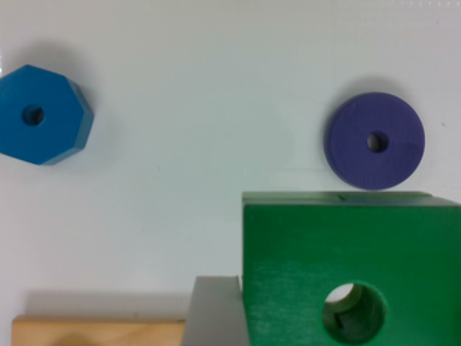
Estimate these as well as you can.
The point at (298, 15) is 0.00 metres above the work surface.
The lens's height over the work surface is 0.36 metres.
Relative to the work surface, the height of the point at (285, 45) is 0.00 metres.
